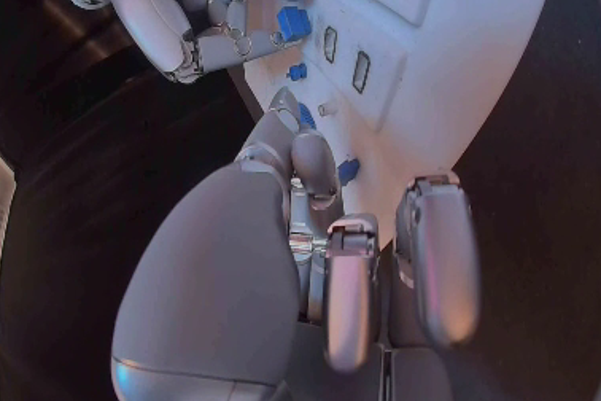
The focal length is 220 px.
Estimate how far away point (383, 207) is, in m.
0.175
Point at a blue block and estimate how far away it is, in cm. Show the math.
Pixel: (293, 23)
Edge pixels: (288, 7), (299, 39)
Size in the image = sqrt((299 - 288)^2 + (39 - 7)^2) = 34 px
True size ≈ 2.5 cm
Distance from the camera = focal length * true size / size in the image = 220 * 2.5 / 34 = 16.2 cm
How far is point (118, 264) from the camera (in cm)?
60.8
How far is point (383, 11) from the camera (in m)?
0.104
